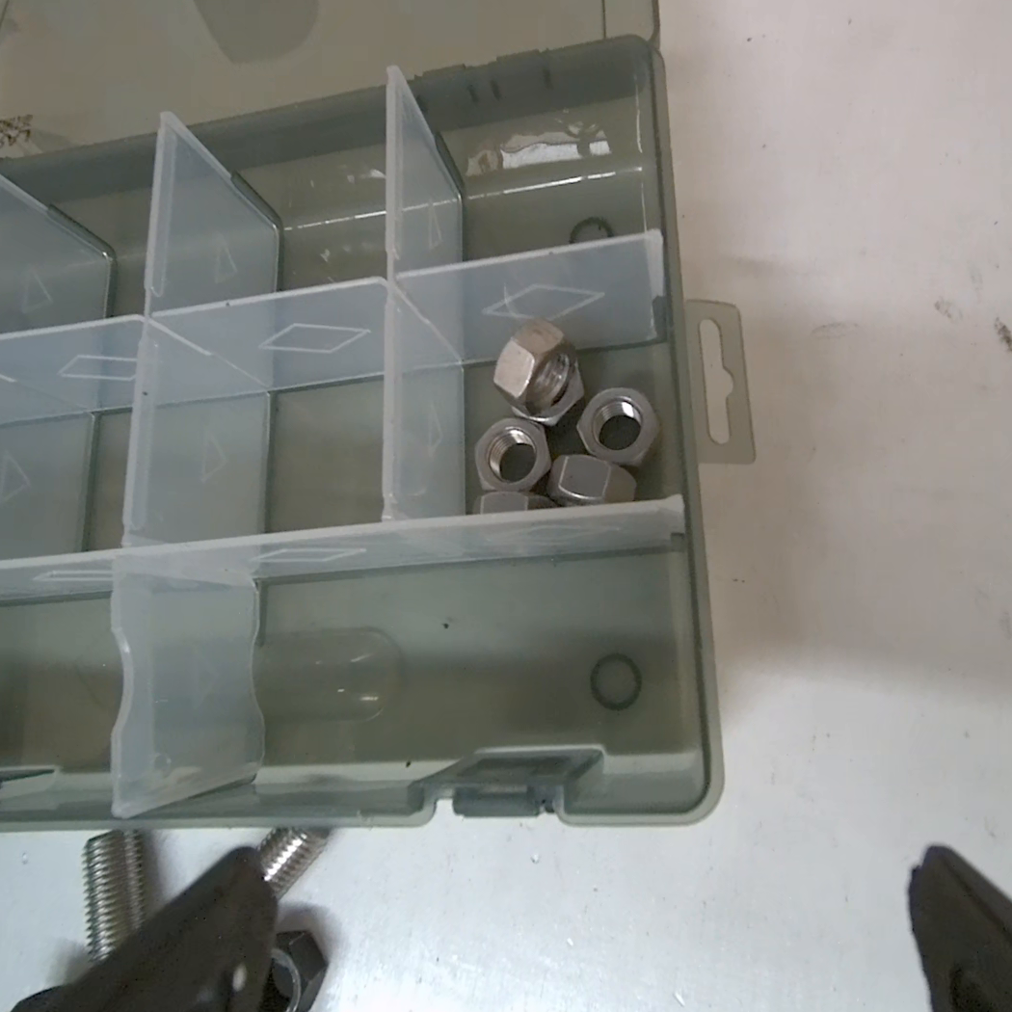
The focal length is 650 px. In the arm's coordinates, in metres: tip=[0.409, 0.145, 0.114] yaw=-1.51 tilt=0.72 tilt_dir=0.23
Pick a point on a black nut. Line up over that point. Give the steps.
Black nut: pixel (295, 974)
Going straight down, the gripper lands at: (614, 831)
Gap right in the image: about -0.099 m
Gap up in the image: about -0.047 m
Image right, in the arm's axes = (cos(yaw), sin(yaw)) = (cos(-1.51), sin(-1.51)) = (0.061, -0.998)
Image up, in the arm's axes = (-sin(yaw), cos(yaw)) = (0.998, 0.061)
Move = gap right * image right + gap up * image up = -0.099 * (0.061, -0.998) + (-0.047) * (0.998, 0.061) = (-0.053, 0.096) m
New position = tip + move = (0.409, 0.145) + (-0.053, 0.096) = (0.356, 0.241) m
Distance to move = sqrt((-0.053)^2 + 0.096^2) = 0.110 m
Already lined up (within 0.02 m)? 0.110 >= 0.02, so no
